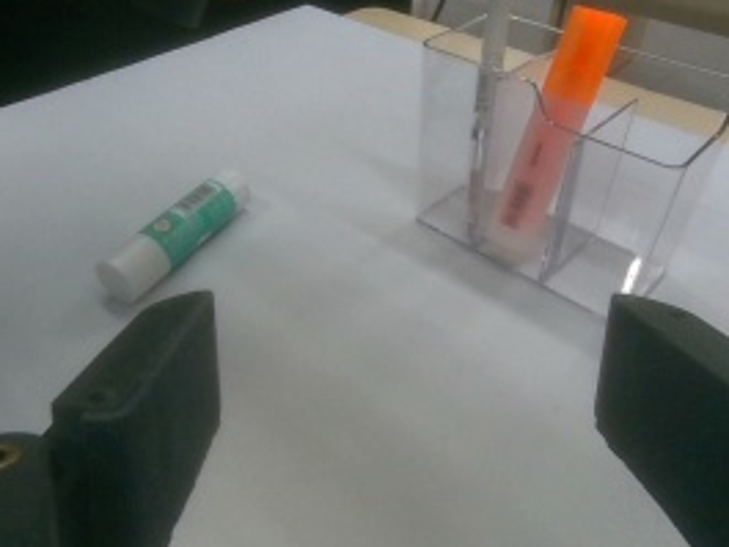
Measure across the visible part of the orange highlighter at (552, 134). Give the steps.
Actual size ≈ 12.1 cm
Edge pixels: (504, 260), (600, 11)
Apparent size = √((600 − 504)² + (260 − 11)²) = 267 px
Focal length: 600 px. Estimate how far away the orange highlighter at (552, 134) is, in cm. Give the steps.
Distance from the camera = focal length × actual size / apparent size = 600 × 12.1 / 267 = 27.2 cm
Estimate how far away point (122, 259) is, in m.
0.287
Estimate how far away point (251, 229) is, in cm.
34.3
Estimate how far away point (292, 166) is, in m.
0.392
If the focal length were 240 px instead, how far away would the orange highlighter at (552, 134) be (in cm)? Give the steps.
Distance from the camera = focal length × actual size / apparent size = 240 × 12.1 / 267 = 10.9 cm
